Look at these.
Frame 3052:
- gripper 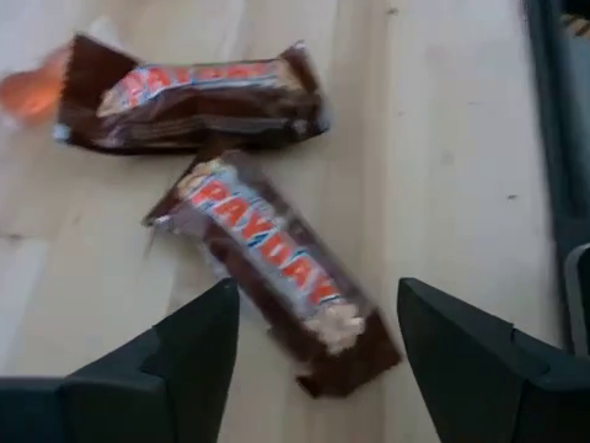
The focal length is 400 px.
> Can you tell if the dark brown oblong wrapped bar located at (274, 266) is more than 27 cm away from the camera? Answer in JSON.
{"answer": false}
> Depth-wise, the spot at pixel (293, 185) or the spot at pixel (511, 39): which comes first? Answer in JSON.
{"answer": "spot at pixel (293, 185)"}
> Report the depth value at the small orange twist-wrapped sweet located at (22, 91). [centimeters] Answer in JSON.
{"answer_cm": 14.7}
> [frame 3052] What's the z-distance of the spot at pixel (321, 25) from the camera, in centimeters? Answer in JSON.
{"answer_cm": 18.7}
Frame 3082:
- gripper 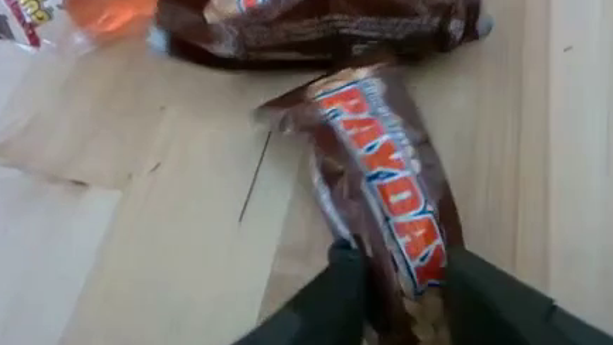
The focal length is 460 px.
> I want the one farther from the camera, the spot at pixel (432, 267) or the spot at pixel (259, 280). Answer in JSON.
{"answer": "spot at pixel (259, 280)"}
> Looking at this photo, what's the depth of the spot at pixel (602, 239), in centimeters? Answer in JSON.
{"answer_cm": 11.7}
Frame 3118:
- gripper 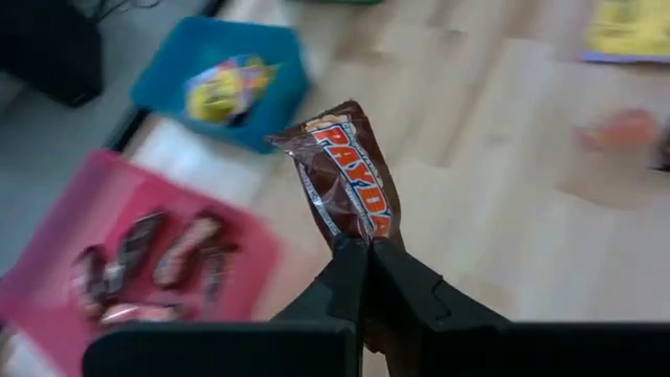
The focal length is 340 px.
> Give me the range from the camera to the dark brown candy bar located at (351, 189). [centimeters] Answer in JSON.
{"answer_cm": 11.3}
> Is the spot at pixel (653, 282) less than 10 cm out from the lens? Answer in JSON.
{"answer": false}
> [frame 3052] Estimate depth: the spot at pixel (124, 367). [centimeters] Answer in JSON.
{"answer_cm": 6.0}
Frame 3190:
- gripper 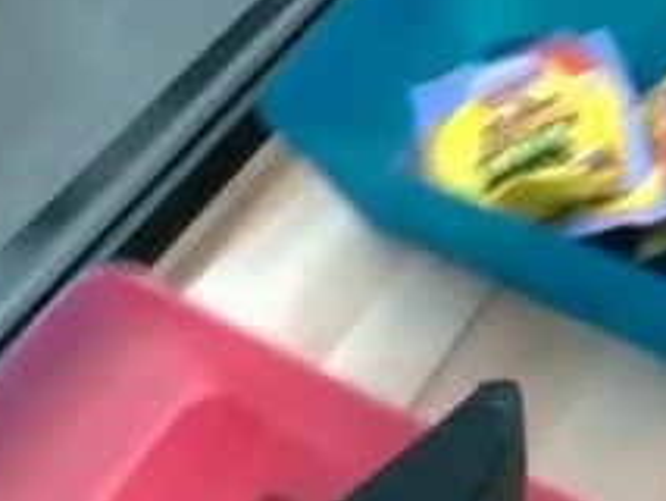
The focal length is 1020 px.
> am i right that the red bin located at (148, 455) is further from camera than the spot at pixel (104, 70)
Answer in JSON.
{"answer": false}
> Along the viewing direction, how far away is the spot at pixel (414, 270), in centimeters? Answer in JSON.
{"answer_cm": 37.9}
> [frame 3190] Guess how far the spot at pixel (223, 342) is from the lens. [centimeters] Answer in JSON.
{"answer_cm": 32.8}
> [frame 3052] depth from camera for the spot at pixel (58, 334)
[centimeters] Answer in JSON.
{"answer_cm": 12.7}
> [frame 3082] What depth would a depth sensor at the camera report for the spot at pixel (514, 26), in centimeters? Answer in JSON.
{"answer_cm": 14.6}
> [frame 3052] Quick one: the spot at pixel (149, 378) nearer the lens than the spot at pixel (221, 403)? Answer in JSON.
{"answer": true}
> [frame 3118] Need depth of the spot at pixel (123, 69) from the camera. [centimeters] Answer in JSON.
{"answer_cm": 206.5}
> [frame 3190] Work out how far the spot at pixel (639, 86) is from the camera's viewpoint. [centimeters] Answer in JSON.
{"answer_cm": 38.2}
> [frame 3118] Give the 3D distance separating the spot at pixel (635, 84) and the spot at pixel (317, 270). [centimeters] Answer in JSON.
{"answer_cm": 31.5}
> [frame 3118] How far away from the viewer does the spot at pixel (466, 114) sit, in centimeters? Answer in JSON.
{"answer_cm": 32.0}
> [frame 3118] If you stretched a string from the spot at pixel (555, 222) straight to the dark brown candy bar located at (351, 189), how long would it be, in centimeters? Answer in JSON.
{"answer_cm": 22.5}
